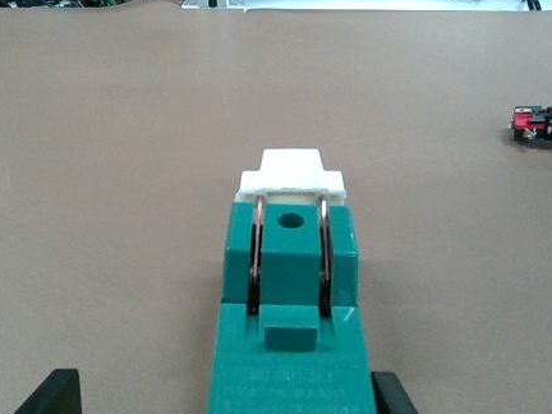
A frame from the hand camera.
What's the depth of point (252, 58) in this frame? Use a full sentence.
The distance from the camera to point (252, 58) is 0.464 metres.
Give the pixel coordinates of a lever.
(290, 178)
